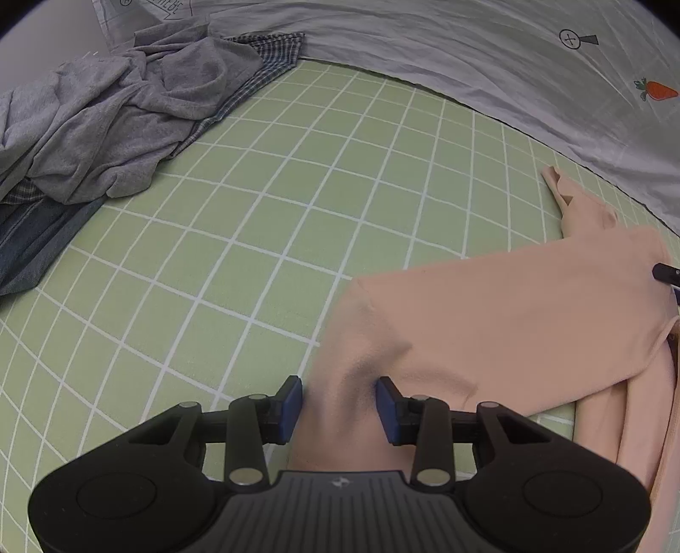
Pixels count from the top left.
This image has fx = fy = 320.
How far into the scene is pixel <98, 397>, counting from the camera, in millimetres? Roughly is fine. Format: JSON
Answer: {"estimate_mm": 150}
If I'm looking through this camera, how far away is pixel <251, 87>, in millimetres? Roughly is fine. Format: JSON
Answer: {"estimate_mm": 279}
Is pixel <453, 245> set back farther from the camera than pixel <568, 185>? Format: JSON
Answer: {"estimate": false}
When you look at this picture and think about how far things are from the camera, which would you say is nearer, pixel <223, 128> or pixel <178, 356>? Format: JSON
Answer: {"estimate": "pixel <178, 356>"}
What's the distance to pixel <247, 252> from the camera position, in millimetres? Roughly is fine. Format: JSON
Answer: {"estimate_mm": 199}
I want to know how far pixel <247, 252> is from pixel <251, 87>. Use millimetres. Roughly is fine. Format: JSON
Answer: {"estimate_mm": 225}
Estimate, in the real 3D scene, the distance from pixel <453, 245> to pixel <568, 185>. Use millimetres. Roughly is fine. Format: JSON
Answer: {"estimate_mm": 194}
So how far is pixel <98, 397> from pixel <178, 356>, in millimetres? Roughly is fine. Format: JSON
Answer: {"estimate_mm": 66}
